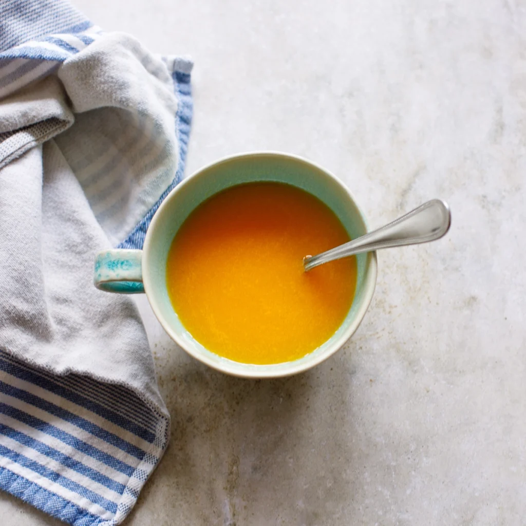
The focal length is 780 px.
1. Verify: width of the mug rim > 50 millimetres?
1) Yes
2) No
1) Yes
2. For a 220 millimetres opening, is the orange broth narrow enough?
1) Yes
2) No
1) Yes
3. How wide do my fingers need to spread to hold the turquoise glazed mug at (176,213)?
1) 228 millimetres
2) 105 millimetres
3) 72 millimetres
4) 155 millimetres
2) 105 millimetres
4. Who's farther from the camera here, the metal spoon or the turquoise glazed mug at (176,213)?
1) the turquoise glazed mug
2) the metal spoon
1) the turquoise glazed mug
